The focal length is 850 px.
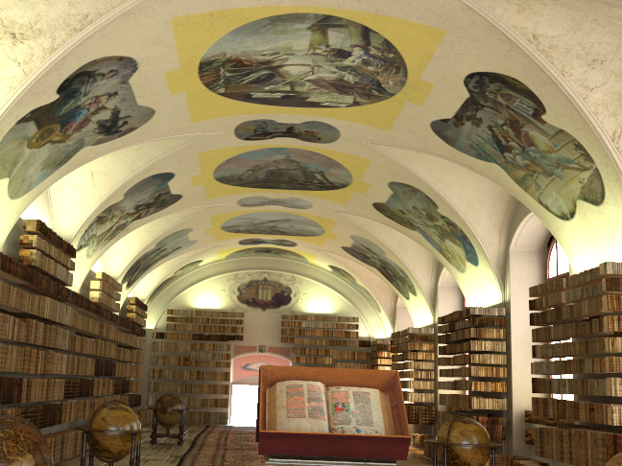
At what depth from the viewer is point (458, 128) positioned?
16.6m

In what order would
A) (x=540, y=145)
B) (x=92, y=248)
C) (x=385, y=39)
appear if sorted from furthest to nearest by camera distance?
(x=92, y=248) → (x=540, y=145) → (x=385, y=39)

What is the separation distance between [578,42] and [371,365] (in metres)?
27.3

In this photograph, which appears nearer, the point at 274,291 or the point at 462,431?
the point at 462,431

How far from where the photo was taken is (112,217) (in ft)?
72.8

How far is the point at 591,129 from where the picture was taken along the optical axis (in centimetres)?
1346

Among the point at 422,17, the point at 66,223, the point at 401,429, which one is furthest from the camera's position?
the point at 66,223

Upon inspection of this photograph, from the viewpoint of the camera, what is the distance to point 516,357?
20.8m

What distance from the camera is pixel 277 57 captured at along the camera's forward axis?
1499 centimetres

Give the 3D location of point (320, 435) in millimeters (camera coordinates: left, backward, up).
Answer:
(-71, -7073, -1663)

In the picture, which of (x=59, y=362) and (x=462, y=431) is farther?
(x=59, y=362)

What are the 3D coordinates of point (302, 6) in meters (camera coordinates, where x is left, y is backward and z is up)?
(0.13, -12.94, 3.48)

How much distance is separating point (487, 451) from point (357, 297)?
80.6 ft

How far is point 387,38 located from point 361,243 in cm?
1672

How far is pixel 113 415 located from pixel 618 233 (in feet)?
29.3

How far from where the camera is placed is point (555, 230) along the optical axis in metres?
17.0

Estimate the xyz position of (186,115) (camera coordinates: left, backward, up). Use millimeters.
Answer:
(2573, -17425, 2434)

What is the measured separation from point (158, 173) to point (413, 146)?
6.43 m

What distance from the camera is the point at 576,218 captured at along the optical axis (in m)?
15.9

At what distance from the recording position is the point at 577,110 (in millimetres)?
13324

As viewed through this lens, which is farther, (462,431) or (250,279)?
(250,279)

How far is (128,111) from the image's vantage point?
1596 centimetres

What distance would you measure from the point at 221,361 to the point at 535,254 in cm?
1894
